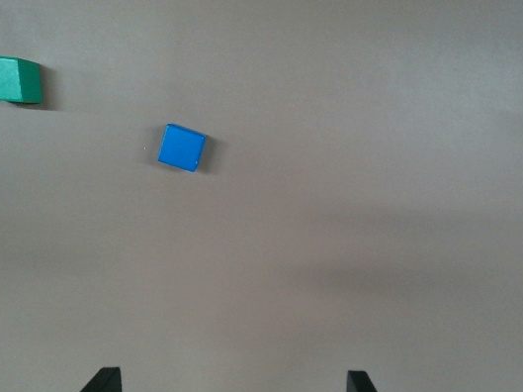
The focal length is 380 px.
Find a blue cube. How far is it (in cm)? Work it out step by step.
Position in the image: (183, 144)
Edges: (162, 141), (200, 153)
Span in pixels = sqrt((200 - 162)**2 + (153 - 141)**2) = 40 px
Actual span ~ 5.0 cm
Depth = focal length * actual span / span in pixels = 380 * 5.0 / 40 = 47.5 cm
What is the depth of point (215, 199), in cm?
56.5
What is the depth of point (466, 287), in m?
0.638
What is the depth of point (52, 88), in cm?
50.5
